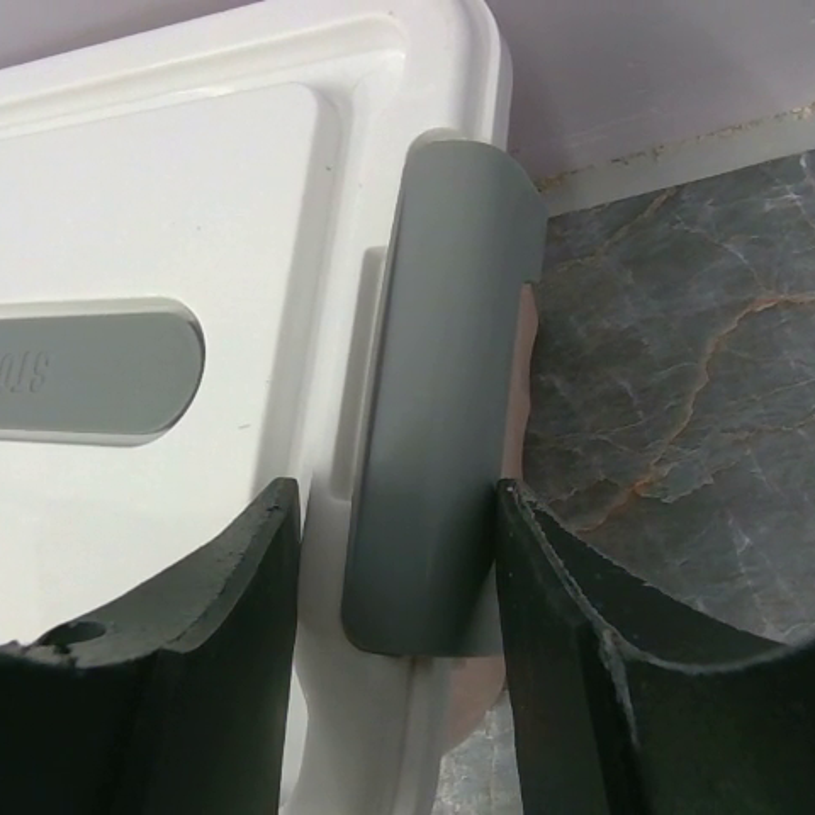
Question: How long is the grey latch @ 464,262 at its longest point? Round it. Reply in plain English.
Answer: Measured end to end, the grey latch @ 464,262 is approximately 0.10 meters.

Question: For my lab report, what is the width of the grey latch @ 464,262? Round it. Reply in plain English.
Answer: To fit around the grey latch @ 464,262, the fingers should spread 0.03 meters.

Question: Which one is farther, camera-wise: the lid or the grey latch @ 464,262? Reply in plain English.
Answer: When the lid and the grey latch @ 464,262 are compared by camera distance, the farther is the lid.

Question: Compute the norm of the vector from the lid @ 75,221 to the grey latch @ 464,262. Round it. Reply in plain English.
Answer: The direct distance between the lid @ 75,221 and the grey latch @ 464,262 works out to 0.12 meters.

